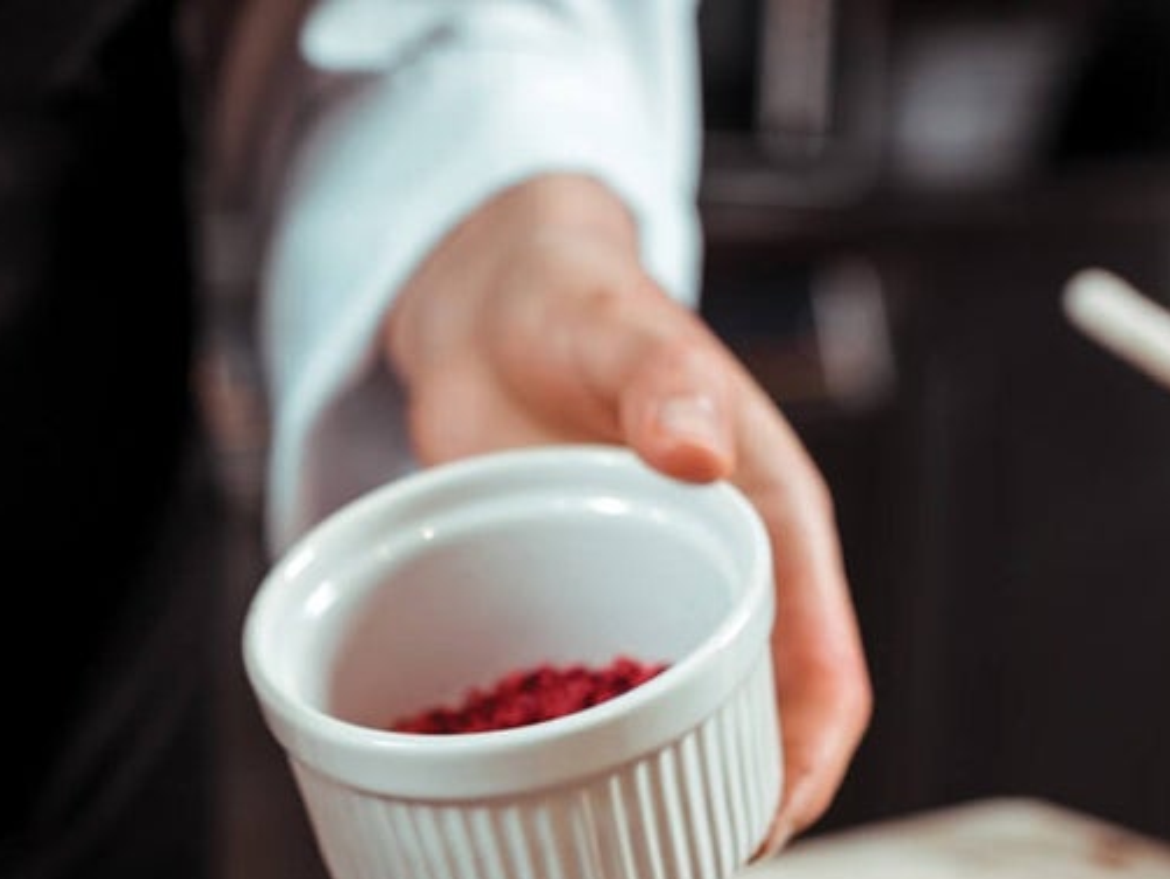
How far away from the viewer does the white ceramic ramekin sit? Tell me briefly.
Seen from the camera, the white ceramic ramekin lies at a depth of 75.2 centimetres.
